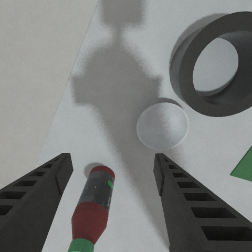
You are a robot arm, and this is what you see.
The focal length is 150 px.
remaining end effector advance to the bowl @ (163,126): 125 millimetres.
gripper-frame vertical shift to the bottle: Down 114 millimetres.
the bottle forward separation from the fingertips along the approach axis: 40 millimetres.
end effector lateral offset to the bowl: Right 70 millimetres.
